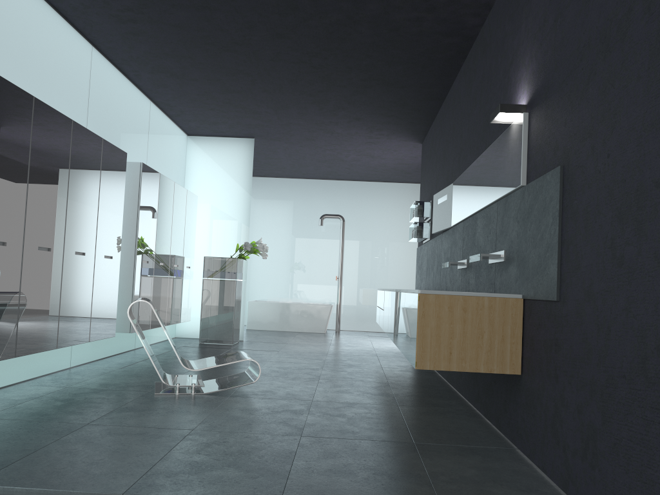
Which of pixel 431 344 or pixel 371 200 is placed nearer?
pixel 431 344

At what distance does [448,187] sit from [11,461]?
5.43 metres

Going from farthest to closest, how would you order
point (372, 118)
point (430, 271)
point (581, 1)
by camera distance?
1. point (372, 118)
2. point (430, 271)
3. point (581, 1)

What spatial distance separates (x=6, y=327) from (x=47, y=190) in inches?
50.6

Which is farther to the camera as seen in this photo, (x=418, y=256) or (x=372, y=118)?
(x=418, y=256)

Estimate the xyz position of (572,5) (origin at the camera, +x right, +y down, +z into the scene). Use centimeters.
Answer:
(143, -150, 337)

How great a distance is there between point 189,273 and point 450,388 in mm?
5274

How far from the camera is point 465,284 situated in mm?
5986

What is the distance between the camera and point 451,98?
24.6 ft

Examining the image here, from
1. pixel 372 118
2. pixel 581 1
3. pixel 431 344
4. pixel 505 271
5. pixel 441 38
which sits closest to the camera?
pixel 581 1

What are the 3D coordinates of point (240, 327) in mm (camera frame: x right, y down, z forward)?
(-1652, 1234, 10502)

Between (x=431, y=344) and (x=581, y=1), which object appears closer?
(x=581, y=1)

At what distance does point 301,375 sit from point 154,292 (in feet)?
8.74

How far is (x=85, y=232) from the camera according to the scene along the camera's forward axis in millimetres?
5916

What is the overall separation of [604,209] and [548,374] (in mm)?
1156

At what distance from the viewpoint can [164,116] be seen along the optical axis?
30.8 ft

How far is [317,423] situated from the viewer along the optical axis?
4475mm

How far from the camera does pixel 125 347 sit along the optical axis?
817 cm

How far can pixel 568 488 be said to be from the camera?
10.2ft

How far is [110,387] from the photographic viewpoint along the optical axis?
5526mm

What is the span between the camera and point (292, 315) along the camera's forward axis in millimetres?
13137

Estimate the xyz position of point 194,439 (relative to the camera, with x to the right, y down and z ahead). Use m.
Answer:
(-0.92, 1.21, 3.87)

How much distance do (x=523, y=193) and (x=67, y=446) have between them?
3479 millimetres
